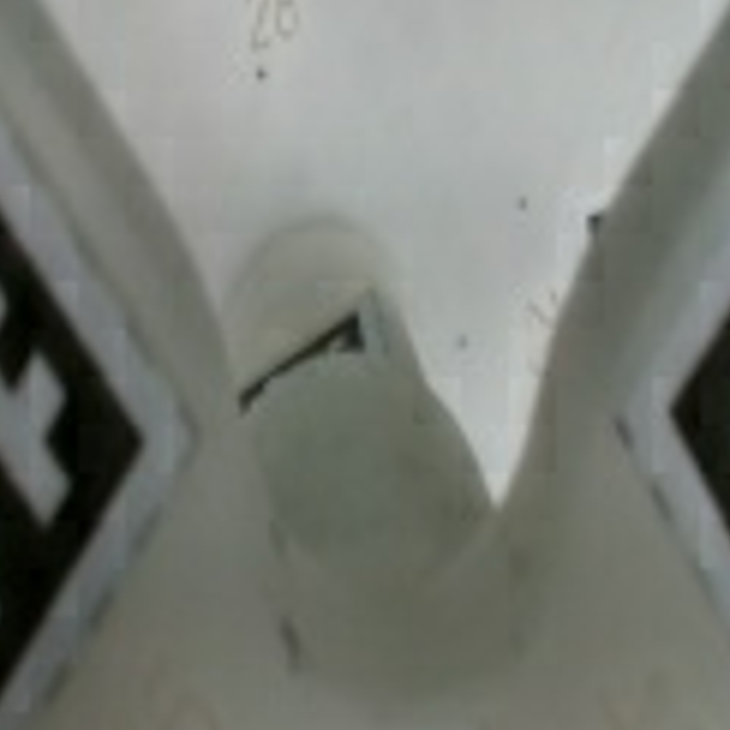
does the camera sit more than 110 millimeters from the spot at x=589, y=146 yes
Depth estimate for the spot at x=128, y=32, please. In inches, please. 6.3 inches
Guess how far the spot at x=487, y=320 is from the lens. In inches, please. 6.8 inches
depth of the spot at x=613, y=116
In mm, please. 170 millimeters
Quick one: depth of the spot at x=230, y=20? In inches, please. 6.4 inches
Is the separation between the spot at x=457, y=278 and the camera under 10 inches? yes
